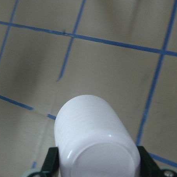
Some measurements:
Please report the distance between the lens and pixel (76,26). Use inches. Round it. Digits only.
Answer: 20
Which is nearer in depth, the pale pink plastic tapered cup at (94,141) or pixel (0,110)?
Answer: pale pink plastic tapered cup at (94,141)
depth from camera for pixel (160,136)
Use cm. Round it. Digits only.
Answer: 41
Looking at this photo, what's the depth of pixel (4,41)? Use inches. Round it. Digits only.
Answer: 24
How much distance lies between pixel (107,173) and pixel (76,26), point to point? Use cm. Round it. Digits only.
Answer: 46
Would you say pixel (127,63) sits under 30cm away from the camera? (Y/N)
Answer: N
